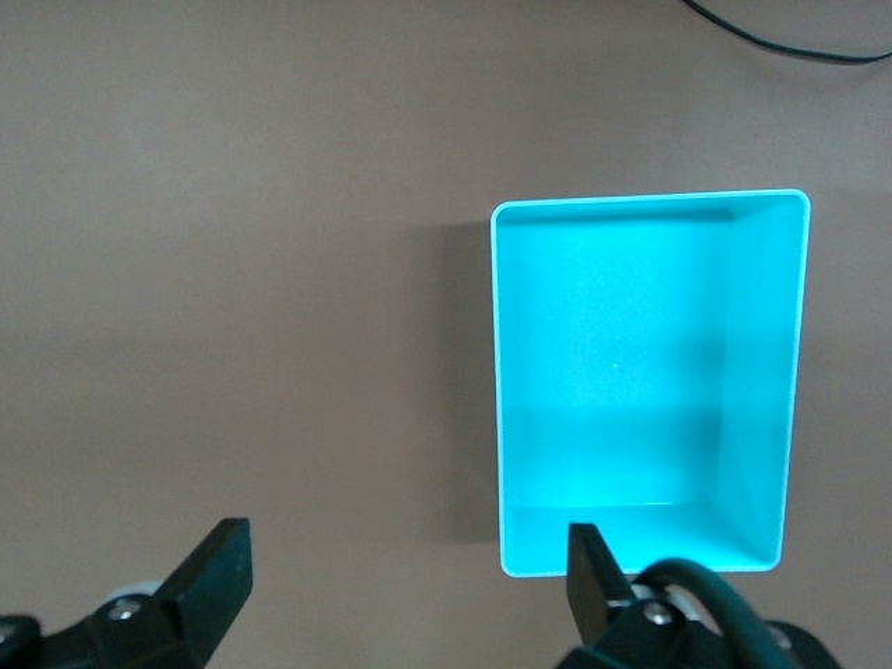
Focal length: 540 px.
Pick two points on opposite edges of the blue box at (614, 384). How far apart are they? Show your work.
Actual span ≈ 25.5 cm
Opposite edges: (497, 388), (795, 379)
Span in the image = √((795 − 497)² + (388 − 379)²) = 298 px
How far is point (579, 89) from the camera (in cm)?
48.5
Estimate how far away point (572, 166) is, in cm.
49.8
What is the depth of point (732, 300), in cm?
51.4
